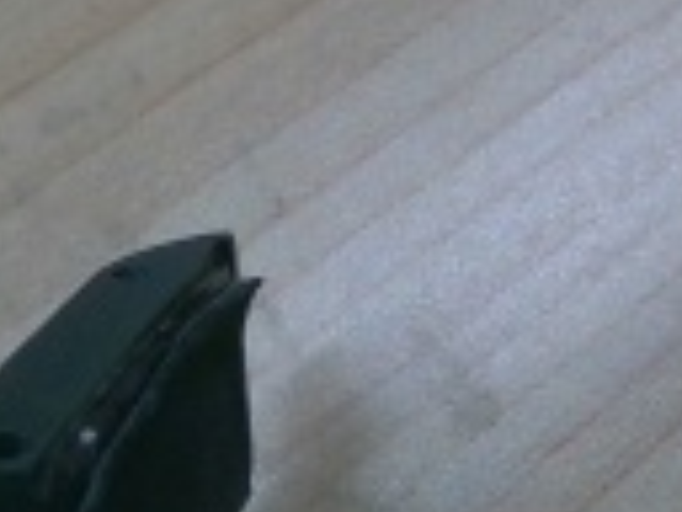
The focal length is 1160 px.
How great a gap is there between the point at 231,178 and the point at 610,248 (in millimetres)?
43

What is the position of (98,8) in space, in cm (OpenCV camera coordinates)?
(-2.8, -2.9, 14.2)

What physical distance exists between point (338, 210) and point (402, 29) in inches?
0.91

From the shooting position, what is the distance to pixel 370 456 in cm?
12.4

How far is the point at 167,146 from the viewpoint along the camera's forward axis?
5.38 inches

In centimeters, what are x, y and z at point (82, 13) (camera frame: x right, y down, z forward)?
(-3.0, -2.9, 14.3)

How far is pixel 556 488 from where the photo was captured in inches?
4.73

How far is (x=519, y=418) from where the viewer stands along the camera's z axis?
0.402 ft

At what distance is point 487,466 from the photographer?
0.122 metres

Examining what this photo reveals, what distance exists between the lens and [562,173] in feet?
0.422

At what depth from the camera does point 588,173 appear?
0.128 m

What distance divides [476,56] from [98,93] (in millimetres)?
44

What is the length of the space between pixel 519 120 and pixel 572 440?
37mm

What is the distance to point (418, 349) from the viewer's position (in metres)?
0.126

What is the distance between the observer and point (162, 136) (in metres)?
0.137

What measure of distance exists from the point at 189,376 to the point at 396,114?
0.057 metres

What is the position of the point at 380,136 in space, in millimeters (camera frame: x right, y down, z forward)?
(5, -14, 133)
